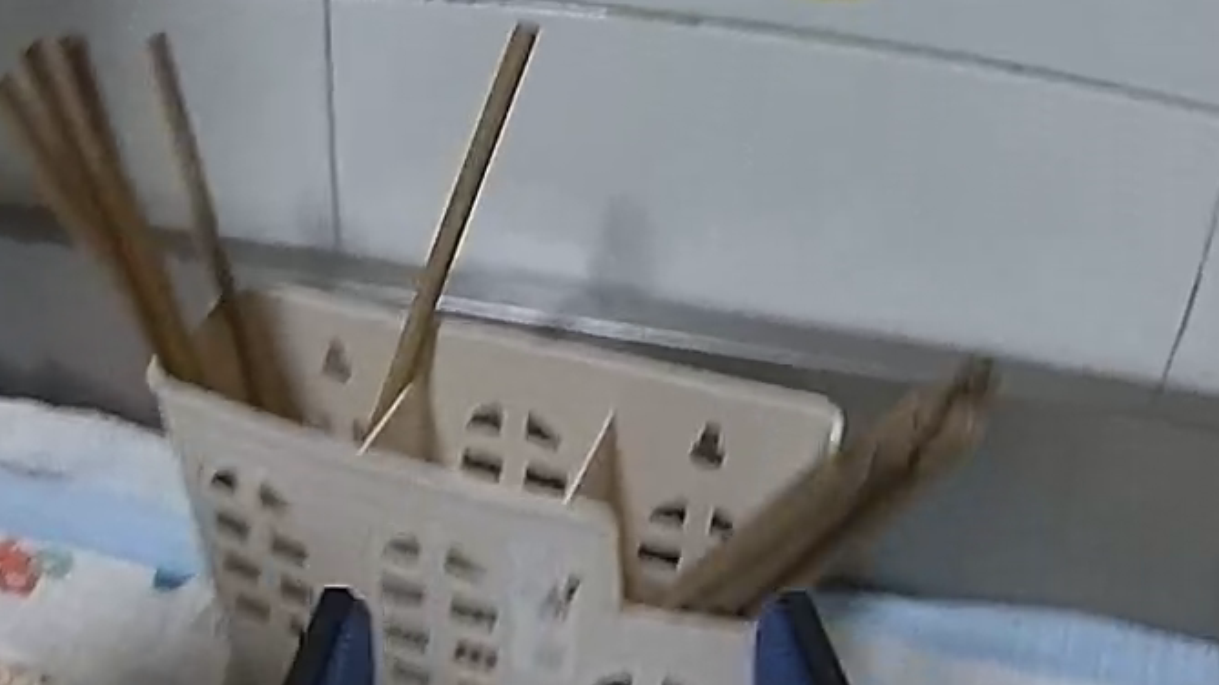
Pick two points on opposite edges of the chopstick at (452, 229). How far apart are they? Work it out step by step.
Physical size ≈ 12.8 cm
Edge pixels: (387, 413), (526, 24)
Apparent size = √((526 − 387)² + (413 − 24)²) = 413 px
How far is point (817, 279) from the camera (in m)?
0.41
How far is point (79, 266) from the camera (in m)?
0.45
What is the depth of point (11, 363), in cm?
48.9
